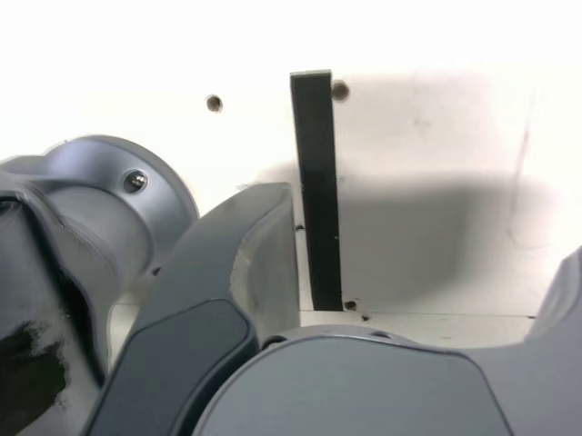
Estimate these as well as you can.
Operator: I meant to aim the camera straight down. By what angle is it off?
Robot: 30°
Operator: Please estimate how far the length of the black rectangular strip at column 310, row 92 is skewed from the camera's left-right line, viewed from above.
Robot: 84°
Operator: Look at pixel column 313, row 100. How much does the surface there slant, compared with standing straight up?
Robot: 90°
